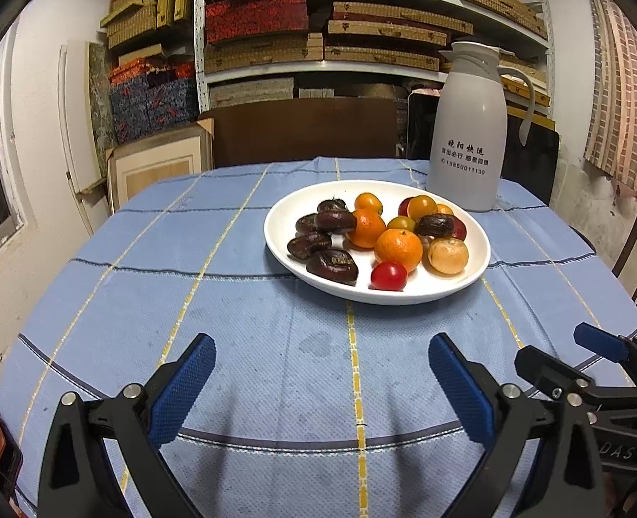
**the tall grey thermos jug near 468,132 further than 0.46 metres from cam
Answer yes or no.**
No

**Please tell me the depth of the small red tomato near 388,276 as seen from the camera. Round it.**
Looks like 21 centimetres.

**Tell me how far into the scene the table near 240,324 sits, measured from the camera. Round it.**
I'd say 21 centimetres.

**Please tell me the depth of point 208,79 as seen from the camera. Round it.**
Roughly 91 centimetres.

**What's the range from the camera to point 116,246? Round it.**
Somewhere near 32 centimetres.

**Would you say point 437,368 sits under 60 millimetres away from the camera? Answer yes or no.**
No

